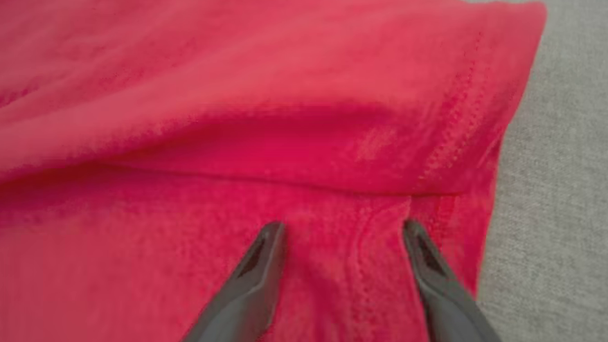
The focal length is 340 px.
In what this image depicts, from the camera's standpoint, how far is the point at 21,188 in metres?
0.140

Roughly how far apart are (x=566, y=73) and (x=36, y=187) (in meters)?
0.221

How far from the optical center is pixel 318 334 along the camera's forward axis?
91 mm

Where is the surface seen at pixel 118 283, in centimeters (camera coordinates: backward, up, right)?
(-11.5, -3.7, -6.1)

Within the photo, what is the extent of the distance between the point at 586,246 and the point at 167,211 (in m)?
0.142

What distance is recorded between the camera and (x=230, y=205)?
12.4 centimetres

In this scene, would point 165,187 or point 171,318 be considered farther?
point 165,187

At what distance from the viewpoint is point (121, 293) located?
0.113 metres

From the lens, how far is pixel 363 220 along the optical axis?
110 mm

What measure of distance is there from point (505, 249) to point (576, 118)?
6.9 centimetres

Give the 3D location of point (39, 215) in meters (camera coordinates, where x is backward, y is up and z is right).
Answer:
(-0.134, -0.017, -0.096)

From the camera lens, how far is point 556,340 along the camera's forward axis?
0.264ft

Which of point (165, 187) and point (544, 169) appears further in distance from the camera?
point (165, 187)

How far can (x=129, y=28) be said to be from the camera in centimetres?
18.3

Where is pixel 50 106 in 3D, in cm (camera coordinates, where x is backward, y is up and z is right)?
(-15.4, 2.5, -10.2)

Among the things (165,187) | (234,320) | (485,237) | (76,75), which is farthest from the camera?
(76,75)

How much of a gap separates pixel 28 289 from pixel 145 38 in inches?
4.52

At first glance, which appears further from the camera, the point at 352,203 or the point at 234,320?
the point at 352,203

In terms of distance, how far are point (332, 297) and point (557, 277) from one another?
0.070m

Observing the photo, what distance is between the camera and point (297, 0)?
0.171m

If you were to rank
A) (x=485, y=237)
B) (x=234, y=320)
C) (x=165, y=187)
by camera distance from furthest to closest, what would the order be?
(x=165, y=187) → (x=485, y=237) → (x=234, y=320)

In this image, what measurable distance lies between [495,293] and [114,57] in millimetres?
181

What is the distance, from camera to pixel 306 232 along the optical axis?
11.2 centimetres
